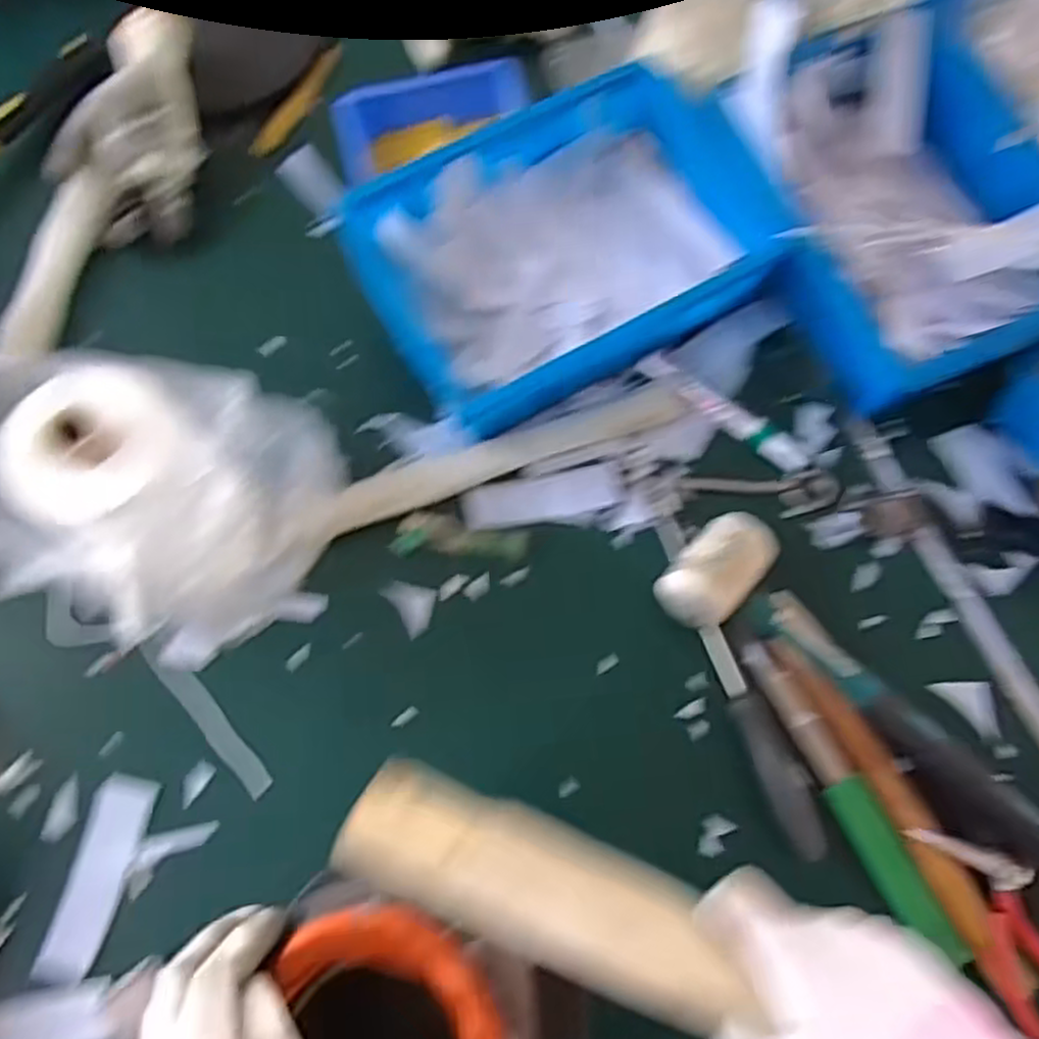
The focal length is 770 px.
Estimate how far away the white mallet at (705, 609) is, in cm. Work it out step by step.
Edges: (744, 512), (801, 858)
Real size across the line of sight ≈ 23.2 cm
Size in pixels = sqrt((801 - 744)^2 + (858 - 512)^2) = 351 px
Depth = focal length * real size / size in pixels = 770 * 23.2 / 351 = 50.9 cm
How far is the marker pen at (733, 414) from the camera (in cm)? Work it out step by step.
Edges: (646, 358), (807, 468)
Real size across the line of sight ≈ 14.8 cm
Size in pixels = sqrt((807 - 646)^2 + (468 - 358)^2) = 195 px
Depth = focal length * real size / size in pixels = 770 * 14.8 / 195 = 58.4 cm
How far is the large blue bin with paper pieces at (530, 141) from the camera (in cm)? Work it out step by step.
Edges: (388, 333), (746, 146)
Real size across the line of sight ≈ 30.8 cm
Size in pixels = sqrt((746 - 388)^2 + (333 - 146)^2) = 404 px
Depth = focal length * real size / size in pixels = 770 * 30.8 / 404 = 58.7 cm
